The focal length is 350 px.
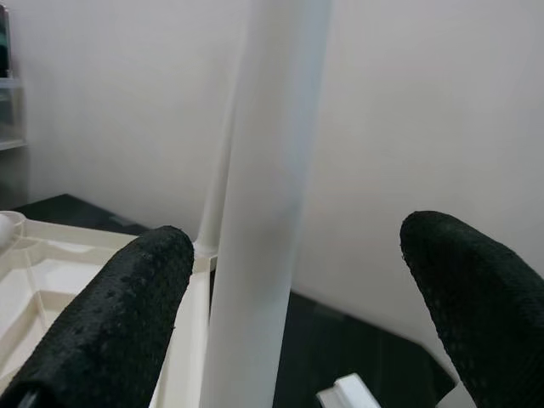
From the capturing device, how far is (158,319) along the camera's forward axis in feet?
0.243

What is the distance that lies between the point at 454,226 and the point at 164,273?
0.070m

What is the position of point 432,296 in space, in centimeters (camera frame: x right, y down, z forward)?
(3.9, 2.3, 8.6)

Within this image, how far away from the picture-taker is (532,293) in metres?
0.062

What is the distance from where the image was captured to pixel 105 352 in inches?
2.20

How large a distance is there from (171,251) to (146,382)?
1.16 inches

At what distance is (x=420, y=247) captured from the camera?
9.1 cm

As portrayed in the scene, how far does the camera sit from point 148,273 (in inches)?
2.84

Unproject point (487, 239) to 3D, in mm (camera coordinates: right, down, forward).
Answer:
(48, 8, 78)

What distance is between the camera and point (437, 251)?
84 millimetres

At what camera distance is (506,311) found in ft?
0.207

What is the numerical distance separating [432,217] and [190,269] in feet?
0.229

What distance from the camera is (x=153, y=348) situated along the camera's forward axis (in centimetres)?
7.1

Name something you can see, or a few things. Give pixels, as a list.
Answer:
- leg [263,213]

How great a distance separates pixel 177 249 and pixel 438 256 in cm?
6.5
